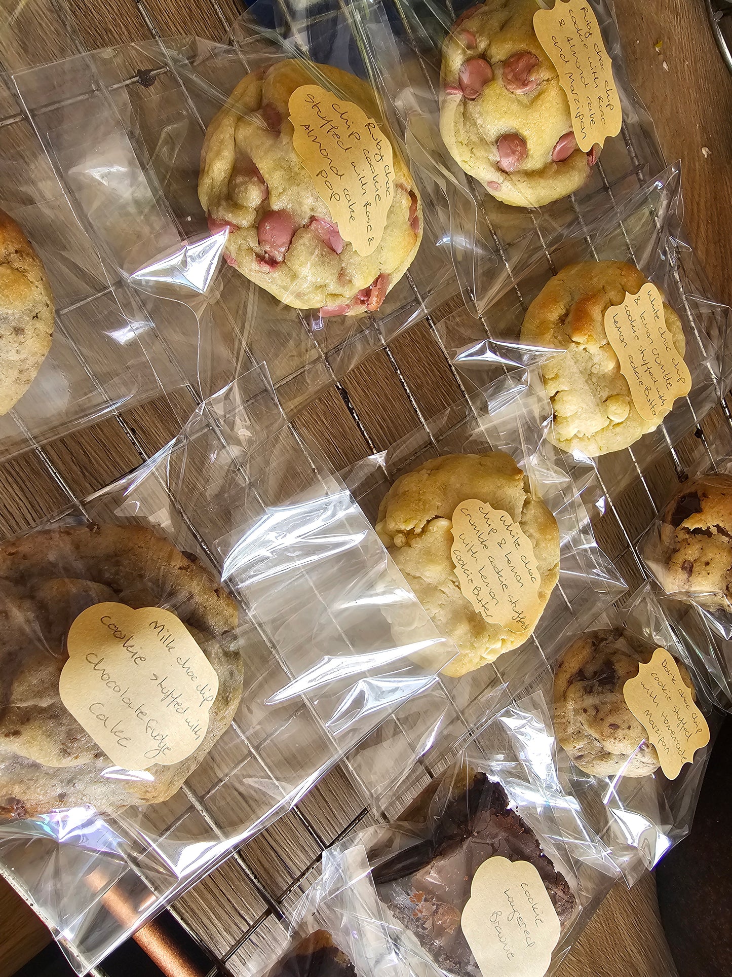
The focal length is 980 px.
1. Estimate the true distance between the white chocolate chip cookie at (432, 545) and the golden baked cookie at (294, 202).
143 millimetres
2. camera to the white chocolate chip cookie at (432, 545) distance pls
The camera is 395 millimetres from the white chocolate chip cookie at (432, 545).
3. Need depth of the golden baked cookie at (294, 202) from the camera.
About 353 millimetres from the camera.
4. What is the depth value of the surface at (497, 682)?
Roughly 437 millimetres from the viewpoint.
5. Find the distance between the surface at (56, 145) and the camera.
It's 333 millimetres away.
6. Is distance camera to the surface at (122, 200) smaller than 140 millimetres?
No.
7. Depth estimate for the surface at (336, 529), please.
Looks like 373 millimetres.
